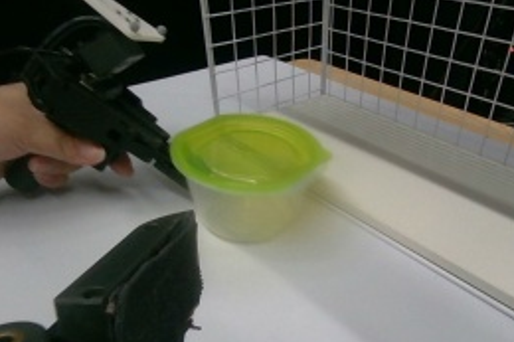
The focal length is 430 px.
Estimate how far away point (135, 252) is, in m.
0.076
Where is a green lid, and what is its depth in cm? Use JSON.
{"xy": [248, 153], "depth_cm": 35.0}
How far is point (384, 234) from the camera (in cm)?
32.8
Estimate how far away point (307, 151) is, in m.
0.333
